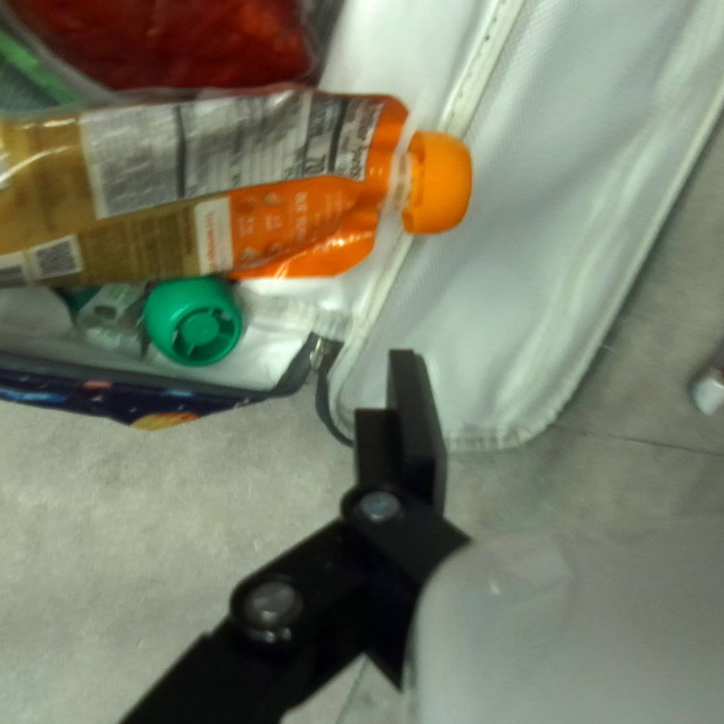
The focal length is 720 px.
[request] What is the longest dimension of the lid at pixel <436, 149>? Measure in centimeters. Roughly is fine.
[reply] 3 centimeters.
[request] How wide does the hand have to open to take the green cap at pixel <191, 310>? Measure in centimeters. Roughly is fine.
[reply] Approximately 3 centimeters.
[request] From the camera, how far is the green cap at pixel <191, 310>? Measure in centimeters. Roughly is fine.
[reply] It's about 24 centimeters away.
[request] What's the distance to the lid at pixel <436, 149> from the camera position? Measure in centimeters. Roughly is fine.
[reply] I'd say 22 centimeters.
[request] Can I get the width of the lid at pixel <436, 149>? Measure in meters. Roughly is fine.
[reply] It's about 0.02 meters across.
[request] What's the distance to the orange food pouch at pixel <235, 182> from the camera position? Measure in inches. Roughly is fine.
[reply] I'd say 8 inches.
